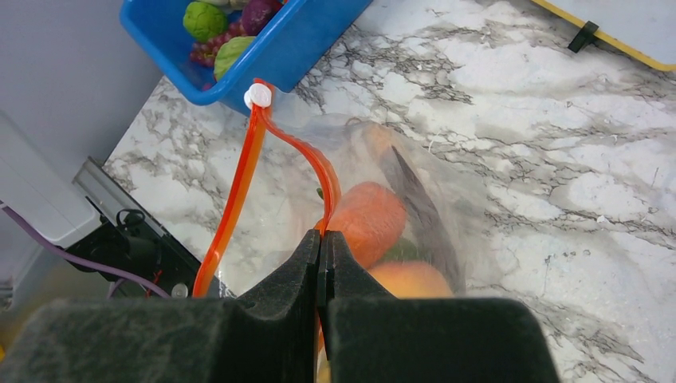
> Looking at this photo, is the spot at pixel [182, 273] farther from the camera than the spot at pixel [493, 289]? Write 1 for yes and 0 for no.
1
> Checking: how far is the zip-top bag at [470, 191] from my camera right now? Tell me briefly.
15.8 inches.
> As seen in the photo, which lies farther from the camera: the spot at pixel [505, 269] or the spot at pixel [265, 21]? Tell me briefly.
The spot at pixel [265, 21] is the farther one.
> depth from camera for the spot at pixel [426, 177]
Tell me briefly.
Depth: 16.6 inches.
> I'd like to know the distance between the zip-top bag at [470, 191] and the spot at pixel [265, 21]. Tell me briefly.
Around 15.2 inches.
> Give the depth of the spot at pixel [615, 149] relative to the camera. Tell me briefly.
About 14.1 inches from the camera.
